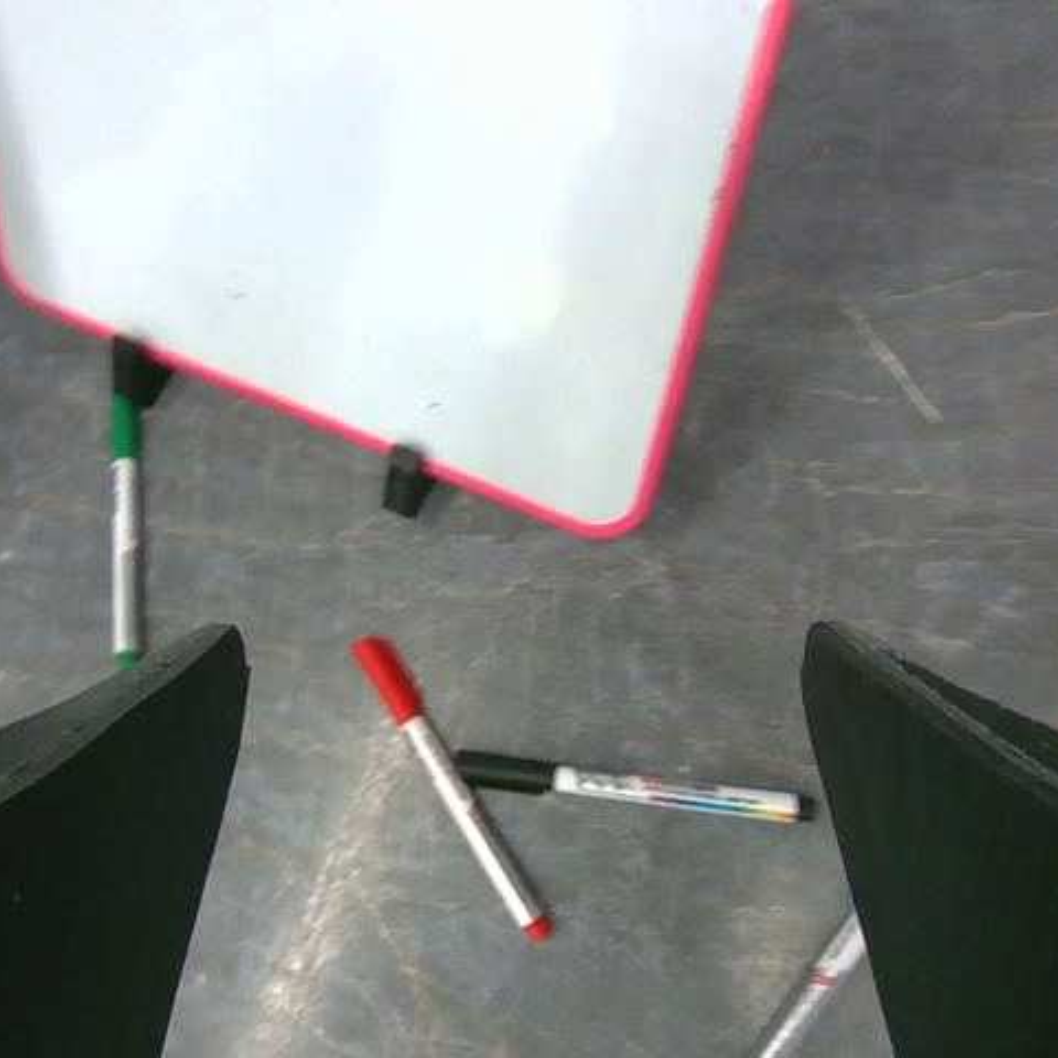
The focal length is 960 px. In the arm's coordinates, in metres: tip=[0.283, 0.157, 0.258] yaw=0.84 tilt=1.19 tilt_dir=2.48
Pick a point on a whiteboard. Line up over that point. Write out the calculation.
Whiteboard: pixel (384, 199)
Spot straight below the gripper: (641, 754)
Offset right in the image ≈ -0.082 m
Offset up in the image ≈ 0.198 m
Image right, in the arm's axes = (cos(yaw), sin(yaw)) = (cos(0.84), sin(0.84)) = (0.667, 0.745)
Image up, in the arm's axes = (-sin(yaw), cos(yaw)) = (-0.745, 0.667)
Move = offset right · image right + offset up · image up = -0.082 · (0.667, 0.745) + 0.198 · (-0.745, 0.667) = (-0.202, 0.071) m
Target = tip + move = (0.283, 0.157) + (-0.202, 0.071) = (0.081, 0.228) m
Length of the move = √((-0.202)² + 0.071²) = 0.214 m
Already lined up (within 0.02 m)? 0.214 ≥ 0.02, so no
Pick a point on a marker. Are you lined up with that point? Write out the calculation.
Marker: pixel (371, 649)
Spot straight below the gripper: (641, 754)
Offset right in the image ≈ -0.112 m
Offset up in the image ≈ 0.044 m
Image right, in the arm's axes = (cos(yaw), sin(yaw)) = (cos(0.84), sin(0.84)) = (0.667, 0.745)
Image up, in the arm's axes = (-sin(yaw), cos(yaw)) = (-0.745, 0.667)
Move = offset right · image right + offset up · image up = -0.112 · (0.667, 0.745) + 0.044 · (-0.745, 0.667) = (-0.107, -0.054) m
Target = tip + move = (0.283, 0.157) + (-0.107, -0.054) = (0.176, 0.103) m
Length of the move = √((-0.107)² + (-0.054)²) = 0.120 m
Lined up (within 0.02 m)? 0.120 ≥ 0.02, so no
